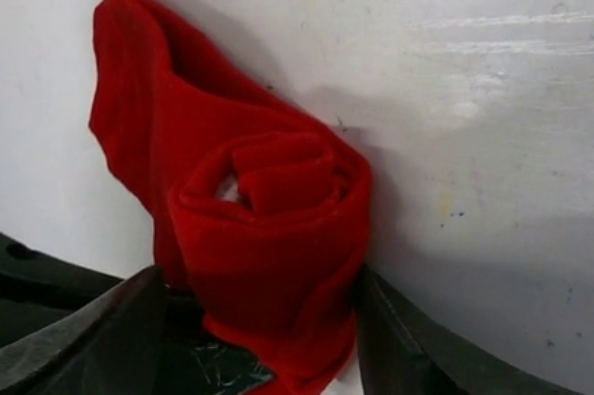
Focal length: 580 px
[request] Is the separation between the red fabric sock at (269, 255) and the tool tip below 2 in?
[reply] yes
